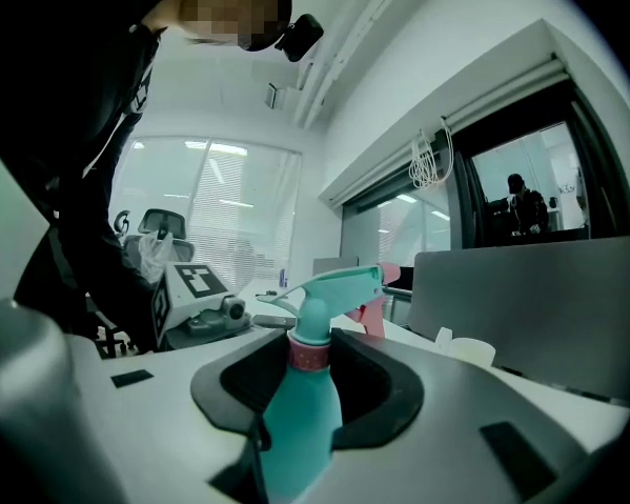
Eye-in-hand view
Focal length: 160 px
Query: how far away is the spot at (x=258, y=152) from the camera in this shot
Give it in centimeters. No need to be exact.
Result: The depth is 162 centimeters.
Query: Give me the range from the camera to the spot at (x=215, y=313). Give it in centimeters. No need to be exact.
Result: Depth: 16 centimeters.
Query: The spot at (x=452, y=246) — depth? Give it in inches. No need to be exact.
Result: 24 inches.
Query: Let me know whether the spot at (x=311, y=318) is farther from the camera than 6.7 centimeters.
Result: yep
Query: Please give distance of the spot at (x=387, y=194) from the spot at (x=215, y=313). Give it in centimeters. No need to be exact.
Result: Somewhere around 162 centimeters.
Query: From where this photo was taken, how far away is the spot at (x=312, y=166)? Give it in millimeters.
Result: I'd estimate 1808 millimeters.
